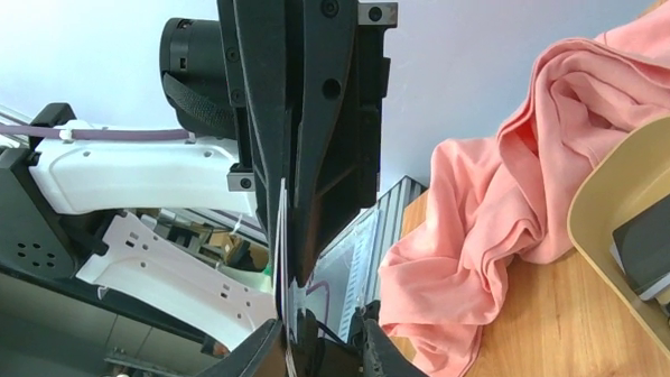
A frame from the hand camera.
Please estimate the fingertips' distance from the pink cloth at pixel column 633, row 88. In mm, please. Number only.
311
